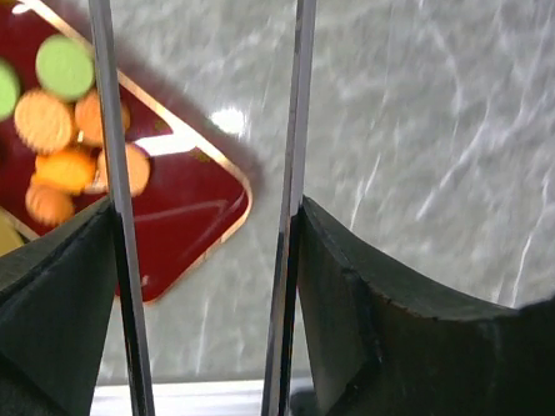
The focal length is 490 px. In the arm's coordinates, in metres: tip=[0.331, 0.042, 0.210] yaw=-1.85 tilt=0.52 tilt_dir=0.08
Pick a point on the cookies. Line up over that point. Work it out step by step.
Cookies: pixel (46, 120)
Going straight down, the gripper lands at: (278, 59)
Gap right in the image ≈ -0.168 m
Gap up in the image ≈ -0.049 m
Image right, in the arm's axes = (cos(yaw), sin(yaw)) = (cos(-1.85), sin(-1.85)) = (-0.276, -0.961)
Image up, in the arm's axes = (-sin(yaw), cos(yaw)) = (0.961, -0.276)
Move = gap right × image right + gap up × image up = -0.168 × (-0.276, -0.961) + (-0.049) × (0.961, -0.276) = (-0.001, 0.175) m
Goal = tip + move = (0.331, 0.042) + (-0.001, 0.175) = (0.330, 0.217) m
Length of the move = √((-0.001)² + 0.175²) = 0.175 m
Lined up before the move (within 0.02 m)? 0.175 ≥ 0.02, so no
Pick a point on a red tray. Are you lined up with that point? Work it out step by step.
Red tray: pixel (178, 210)
Going straight down, the gripper lands at: (278, 59)
Gap right in the image ≈ -0.074 m
Gap up in the image ≈ -0.123 m
Image right, in the arm's axes = (cos(yaw), sin(yaw)) = (cos(-1.85), sin(-1.85)) = (-0.276, -0.961)
Image up, in the arm's axes = (-sin(yaw), cos(yaw)) = (0.961, -0.276)
Move = gap right × image right + gap up × image up = -0.074 × (-0.276, -0.961) + (-0.123) × (0.961, -0.276) = (-0.098, 0.105) m
Goal = tip + move = (0.331, 0.042) + (-0.098, 0.105) = (0.233, 0.147) m
Length of the move = √((-0.098)² + 0.105²) = 0.144 m
Lined up (within 0.02 m)? 0.144 ≥ 0.02, so no
